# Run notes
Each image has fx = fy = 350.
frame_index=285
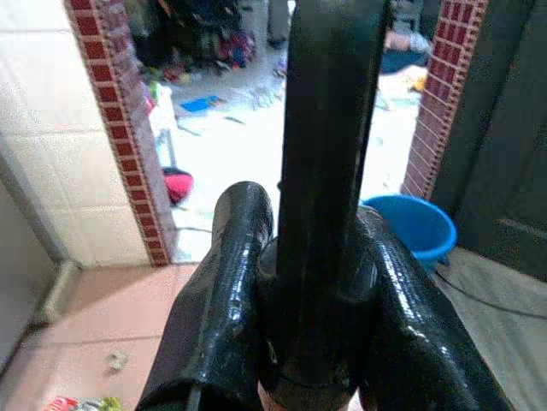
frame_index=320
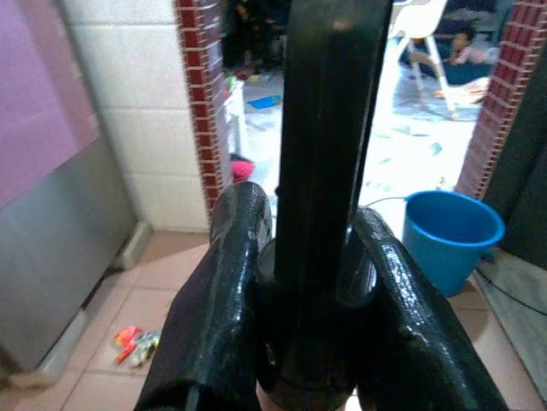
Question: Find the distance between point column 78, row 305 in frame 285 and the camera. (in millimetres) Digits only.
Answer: 1025

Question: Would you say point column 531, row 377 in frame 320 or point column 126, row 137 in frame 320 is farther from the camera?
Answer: point column 126, row 137 in frame 320

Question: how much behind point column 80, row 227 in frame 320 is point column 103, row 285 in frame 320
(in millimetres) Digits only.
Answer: 173

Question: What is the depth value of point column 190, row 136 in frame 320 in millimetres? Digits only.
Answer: 1091

